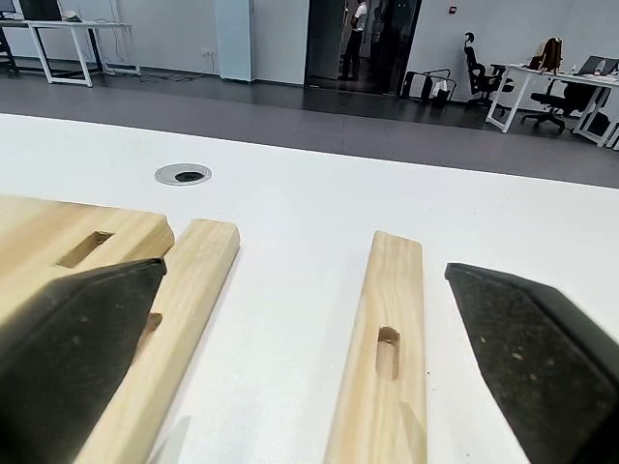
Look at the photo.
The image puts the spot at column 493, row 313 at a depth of 3.0 inches.
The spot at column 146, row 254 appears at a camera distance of 7.6 inches.
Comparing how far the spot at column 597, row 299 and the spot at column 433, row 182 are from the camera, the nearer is the spot at column 597, row 299.
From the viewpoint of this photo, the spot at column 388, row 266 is 7.8 inches away.
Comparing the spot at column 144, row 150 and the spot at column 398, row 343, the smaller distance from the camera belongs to the spot at column 398, row 343.
